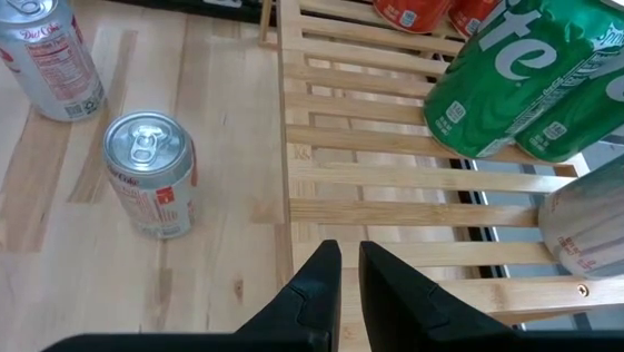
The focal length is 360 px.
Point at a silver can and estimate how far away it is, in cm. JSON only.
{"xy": [29, 27], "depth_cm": 27.4}
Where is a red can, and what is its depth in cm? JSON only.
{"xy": [407, 20], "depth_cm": 29.1}
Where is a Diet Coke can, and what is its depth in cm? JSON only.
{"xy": [610, 216], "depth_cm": 20.1}
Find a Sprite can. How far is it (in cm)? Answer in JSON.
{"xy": [543, 42], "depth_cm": 17.5}
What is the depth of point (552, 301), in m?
0.229
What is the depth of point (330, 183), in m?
0.226
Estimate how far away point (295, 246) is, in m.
0.200
